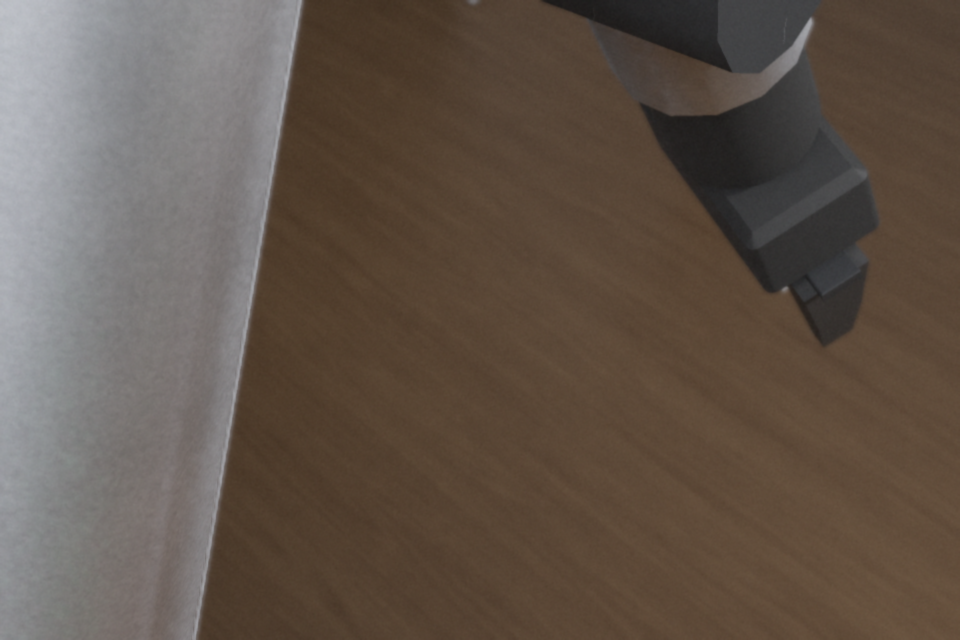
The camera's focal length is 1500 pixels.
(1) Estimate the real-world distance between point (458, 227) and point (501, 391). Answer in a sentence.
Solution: The distance from point (458, 227) to point (501, 391) is 0.36 meters.
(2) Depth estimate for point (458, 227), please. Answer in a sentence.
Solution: Looking through the camera, point (458, 227) is about 2.21 meters away.
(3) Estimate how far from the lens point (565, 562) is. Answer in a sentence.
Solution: Along the camera's viewing axis, point (565, 562) is 1.72 meters out.
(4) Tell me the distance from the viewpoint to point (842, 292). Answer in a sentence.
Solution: From the viewpoint of this photo, point (842, 292) is 0.52 meters away.
